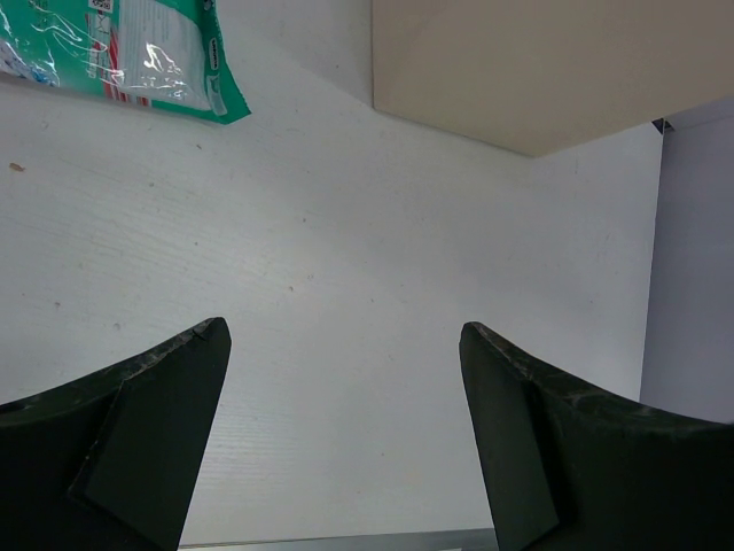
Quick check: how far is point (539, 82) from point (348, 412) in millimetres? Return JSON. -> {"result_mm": 312}
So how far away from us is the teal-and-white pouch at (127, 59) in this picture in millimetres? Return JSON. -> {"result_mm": 266}
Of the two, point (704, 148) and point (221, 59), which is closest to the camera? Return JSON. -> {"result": "point (221, 59)"}
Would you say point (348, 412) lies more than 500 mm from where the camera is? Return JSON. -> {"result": false}
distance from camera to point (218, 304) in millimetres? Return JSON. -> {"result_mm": 316}
